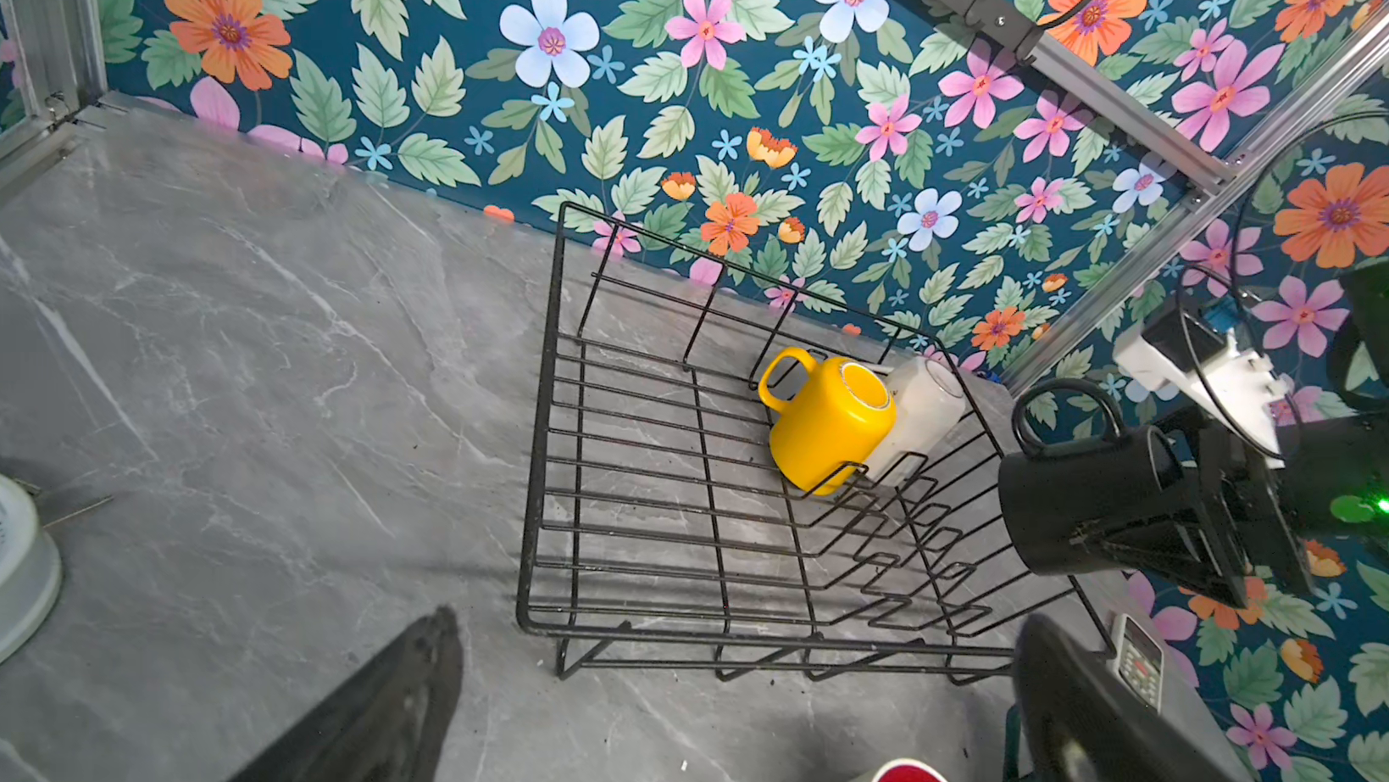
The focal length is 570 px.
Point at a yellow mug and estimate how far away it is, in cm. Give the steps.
Position in the image: (835, 421)
Opposite edges: (776, 462), (858, 363)
Span in the image = √((858 - 776)² + (462 - 363)²) = 129 px
True span ≈ 11.2 cm
Distance = focal length · true span / span in the image = 570 · 11.2 / 129 = 49.5 cm
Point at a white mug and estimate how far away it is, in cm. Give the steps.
Position in the image: (931, 404)
Opposite edges: (868, 468), (947, 368)
Span in the image = √((947 - 868)² + (468 - 368)²) = 127 px
True span ≈ 12.0 cm
Distance = focal length · true span / span in the image = 570 · 12.0 / 127 = 53.9 cm
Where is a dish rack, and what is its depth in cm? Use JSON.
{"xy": [688, 563], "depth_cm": 43.7}
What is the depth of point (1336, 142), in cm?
69.1
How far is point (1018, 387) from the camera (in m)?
0.977
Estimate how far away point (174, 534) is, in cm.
30.3
